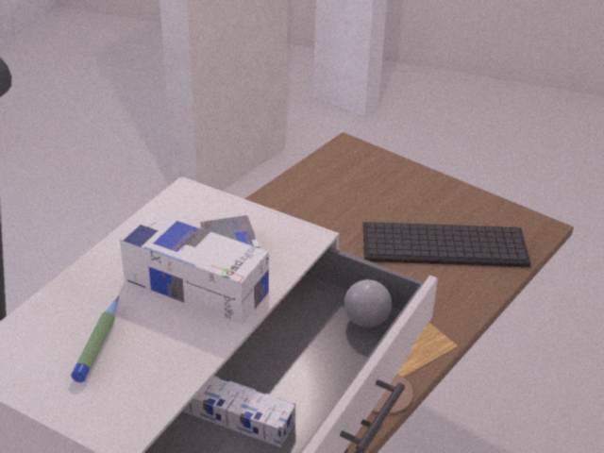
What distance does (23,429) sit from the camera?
3.454 feet

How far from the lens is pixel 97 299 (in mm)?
1189

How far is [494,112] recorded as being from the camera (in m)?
4.25

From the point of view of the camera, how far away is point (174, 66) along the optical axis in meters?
3.28

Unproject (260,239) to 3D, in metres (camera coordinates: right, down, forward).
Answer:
(-0.059, 0.018, 1.301)

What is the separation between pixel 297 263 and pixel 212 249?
146 millimetres

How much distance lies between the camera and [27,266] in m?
3.27

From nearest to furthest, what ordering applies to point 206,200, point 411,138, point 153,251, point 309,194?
point 153,251
point 206,200
point 309,194
point 411,138

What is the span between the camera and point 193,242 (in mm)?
1177

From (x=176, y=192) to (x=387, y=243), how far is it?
2.300ft

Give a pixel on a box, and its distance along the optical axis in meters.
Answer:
(243,411), 1.103 meters

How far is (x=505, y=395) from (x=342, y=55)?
6.154 ft

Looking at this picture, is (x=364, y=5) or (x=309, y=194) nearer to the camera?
(x=309, y=194)

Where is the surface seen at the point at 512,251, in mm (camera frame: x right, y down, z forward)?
(459, 54, 1957)

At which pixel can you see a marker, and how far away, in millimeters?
[94,343], 1099 millimeters

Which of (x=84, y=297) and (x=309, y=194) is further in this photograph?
(x=309, y=194)

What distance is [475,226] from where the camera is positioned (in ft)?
6.64

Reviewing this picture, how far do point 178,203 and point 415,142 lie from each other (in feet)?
9.04

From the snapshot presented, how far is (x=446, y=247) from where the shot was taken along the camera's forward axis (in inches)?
77.32
